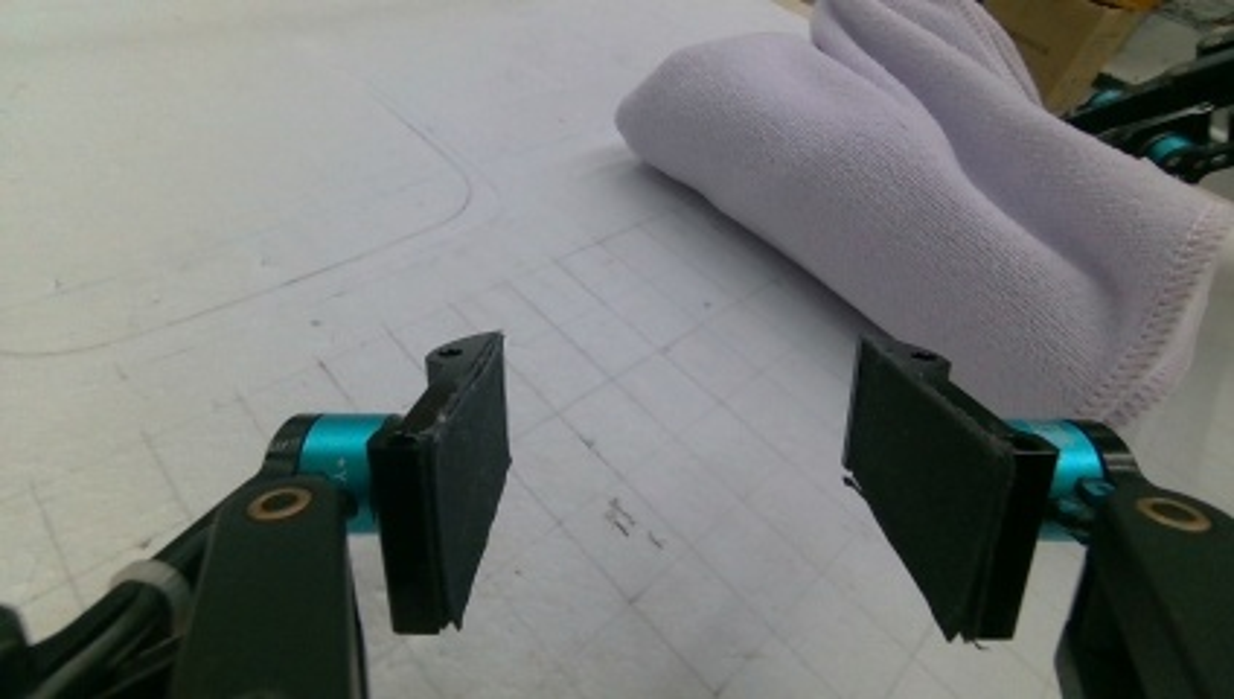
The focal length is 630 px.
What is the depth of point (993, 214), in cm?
18.1
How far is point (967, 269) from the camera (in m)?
0.18
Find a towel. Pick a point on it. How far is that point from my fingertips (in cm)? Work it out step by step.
Where the fingertips would meet: pixel (671, 391), depth ≈ 11.4 cm
Towel: pixel (935, 205), depth ≈ 18.2 cm
Forward = object depth - fingertip depth = 18.2 - 11.4 = 6.8 cm
Right of the fingertips ≈ 8.2 cm
Down from the fingertips ≈ -4.9 cm
Straight-line distance = sqrt(forward^2 + right^2 + down^2) = sqrt(6.8^2 + 8.2^2 + (-4.9)^2) = 11.7 cm
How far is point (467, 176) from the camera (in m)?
0.23
